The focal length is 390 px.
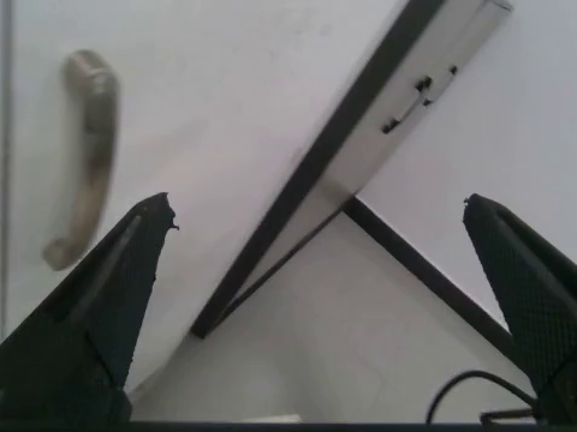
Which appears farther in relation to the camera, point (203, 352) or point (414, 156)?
point (414, 156)

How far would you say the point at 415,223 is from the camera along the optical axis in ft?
3.893

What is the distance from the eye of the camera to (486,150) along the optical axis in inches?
39.81

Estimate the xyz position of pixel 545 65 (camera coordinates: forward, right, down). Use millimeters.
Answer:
(880, 578, -340)

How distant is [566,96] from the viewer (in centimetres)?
88.4

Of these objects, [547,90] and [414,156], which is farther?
[414,156]

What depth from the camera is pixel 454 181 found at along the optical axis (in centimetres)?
108.3

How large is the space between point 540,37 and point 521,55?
4.8 cm

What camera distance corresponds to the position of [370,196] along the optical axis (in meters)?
1.222

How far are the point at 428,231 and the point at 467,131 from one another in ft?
1.019

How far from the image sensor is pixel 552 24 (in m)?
0.847

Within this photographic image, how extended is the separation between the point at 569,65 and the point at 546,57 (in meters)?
0.050

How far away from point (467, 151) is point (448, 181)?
95 mm

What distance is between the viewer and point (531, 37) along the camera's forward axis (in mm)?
873

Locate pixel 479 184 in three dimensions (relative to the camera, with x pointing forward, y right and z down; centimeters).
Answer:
(105.2, 51.0, -8.6)

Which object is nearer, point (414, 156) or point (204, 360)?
point (204, 360)

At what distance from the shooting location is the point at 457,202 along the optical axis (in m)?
1.097
